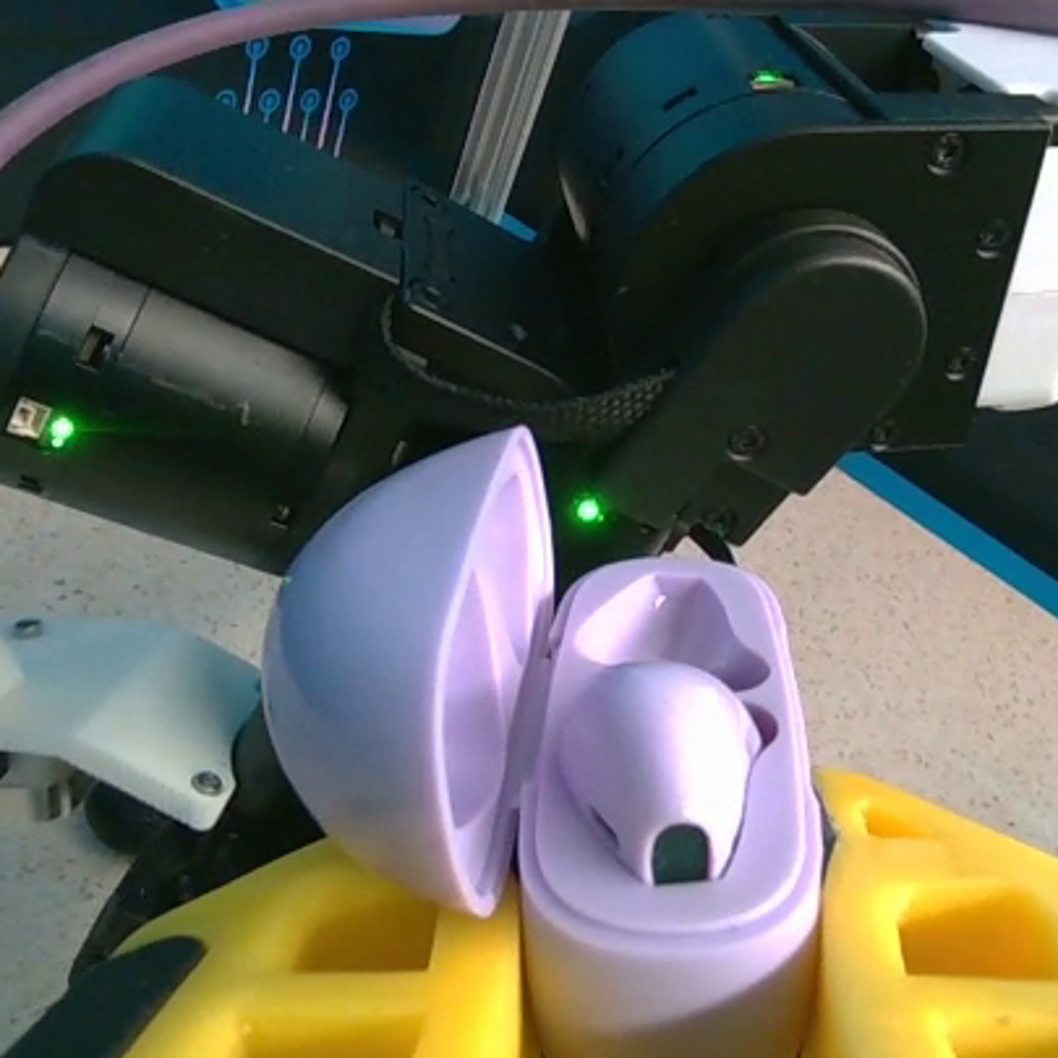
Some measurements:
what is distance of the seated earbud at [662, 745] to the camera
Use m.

0.070 m

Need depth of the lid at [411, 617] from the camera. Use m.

0.071 m

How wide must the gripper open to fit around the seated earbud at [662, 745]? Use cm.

1.4 cm

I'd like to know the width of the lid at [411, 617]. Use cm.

1.9 cm

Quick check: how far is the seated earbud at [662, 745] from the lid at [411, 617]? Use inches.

0.8 in

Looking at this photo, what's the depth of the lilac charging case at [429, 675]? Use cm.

6.8 cm

